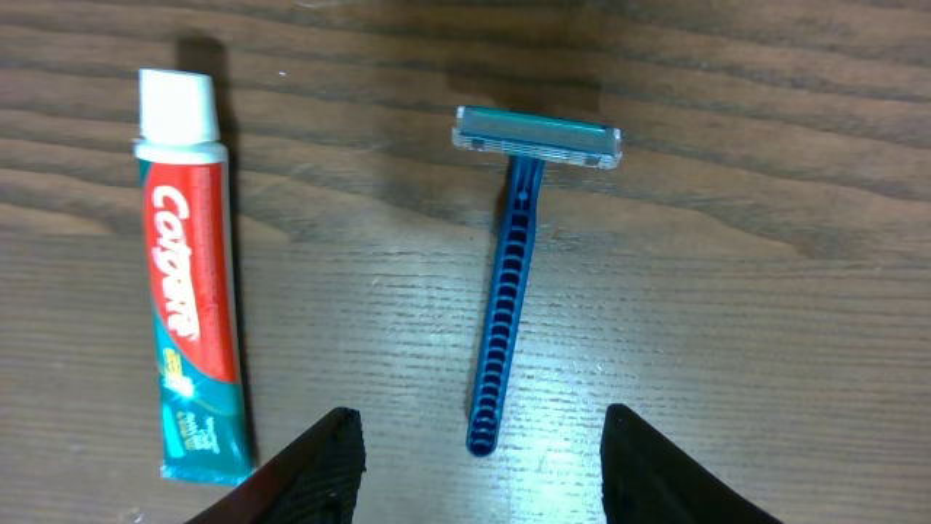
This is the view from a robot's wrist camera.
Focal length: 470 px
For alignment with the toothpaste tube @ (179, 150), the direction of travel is left.
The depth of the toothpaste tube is 4.9 inches.
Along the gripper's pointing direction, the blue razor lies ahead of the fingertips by 2.0 inches.
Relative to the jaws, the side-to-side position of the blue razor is 0.7 inches right.
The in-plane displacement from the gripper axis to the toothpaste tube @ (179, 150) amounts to 3.0 inches left and 1.7 inches up.
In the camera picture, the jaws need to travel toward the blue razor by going up.
